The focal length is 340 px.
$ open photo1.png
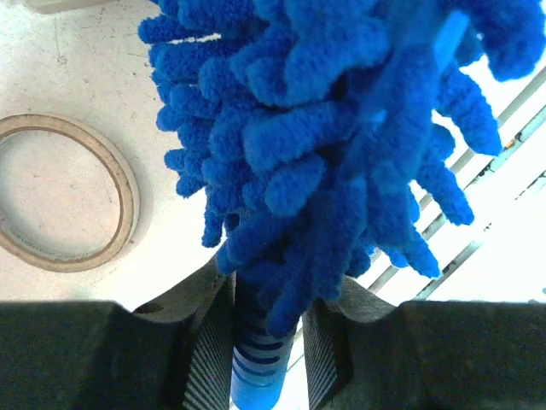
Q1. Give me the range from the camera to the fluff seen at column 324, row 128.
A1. 6.9 cm

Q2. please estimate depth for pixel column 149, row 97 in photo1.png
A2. 17.7 cm

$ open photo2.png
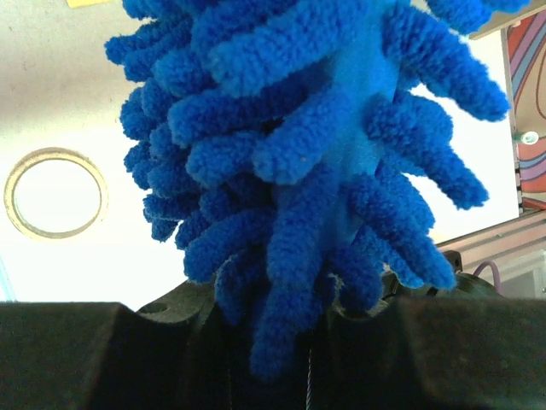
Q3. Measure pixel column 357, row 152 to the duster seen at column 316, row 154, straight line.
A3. 1.7 cm

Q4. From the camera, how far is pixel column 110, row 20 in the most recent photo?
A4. 34.1 cm

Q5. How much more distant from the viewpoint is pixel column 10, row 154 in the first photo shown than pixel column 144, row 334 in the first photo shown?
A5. 14.3 cm

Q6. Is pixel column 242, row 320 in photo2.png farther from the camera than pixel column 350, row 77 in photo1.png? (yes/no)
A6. Yes

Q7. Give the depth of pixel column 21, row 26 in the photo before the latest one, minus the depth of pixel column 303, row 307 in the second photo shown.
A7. 8.9 cm

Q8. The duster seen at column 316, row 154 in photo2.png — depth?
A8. 6.6 cm

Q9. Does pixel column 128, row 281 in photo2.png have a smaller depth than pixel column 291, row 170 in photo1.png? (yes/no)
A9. No

